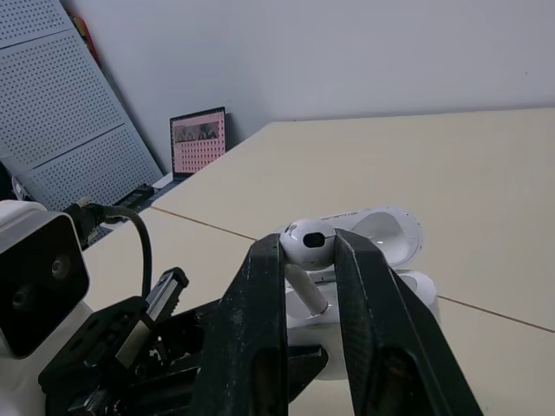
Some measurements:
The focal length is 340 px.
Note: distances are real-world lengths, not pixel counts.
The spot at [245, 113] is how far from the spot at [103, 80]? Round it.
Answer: Approximately 27 inches
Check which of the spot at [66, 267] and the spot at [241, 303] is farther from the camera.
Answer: The spot at [66, 267]
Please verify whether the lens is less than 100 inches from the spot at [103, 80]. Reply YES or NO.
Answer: YES
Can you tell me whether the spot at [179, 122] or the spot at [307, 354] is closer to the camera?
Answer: The spot at [307, 354]
